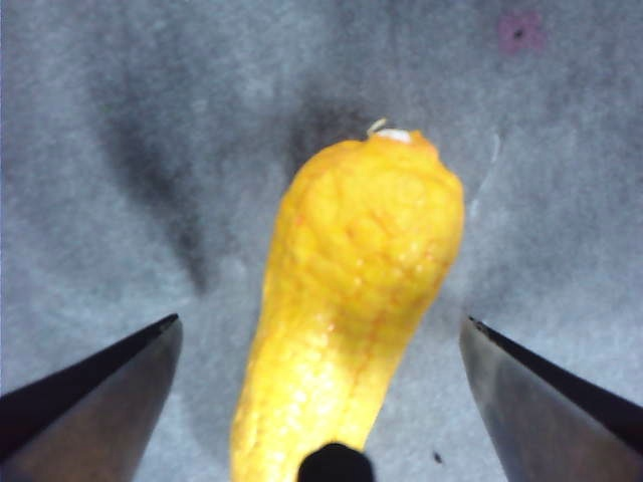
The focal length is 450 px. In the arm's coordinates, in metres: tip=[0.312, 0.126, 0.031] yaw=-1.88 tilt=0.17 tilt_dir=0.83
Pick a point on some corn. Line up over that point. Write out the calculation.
Corn: pixel (352, 302)
Spot straight below the gripper: (333, 348)
Offset right in the picture ≈ 0.006 m
Offset up in the picture ≈ 0.023 m
Picture right, in the arm's axes = (cos(yaw), sin(yaw)) = (cos(-1.88), sin(-1.88)) = (-0.304, -0.953)
Picture up, in the arm's axes = (-sin(yaw), cos(yaw)) = (0.953, -0.304)
Move = offset right × picture right + offset up × picture up = 0.006 × (-0.304, -0.953) + 0.023 × (0.953, -0.304) = (0.020, -0.013) m
New position = tip + move = (0.312, 0.126) + (0.020, -0.013) = (0.332, 0.113) m
Length of the move = √(0.020² + (-0.013)²) = 0.024 m
Already lined up (within 0.02 m)? 0.024 ≥ 0.02, so no
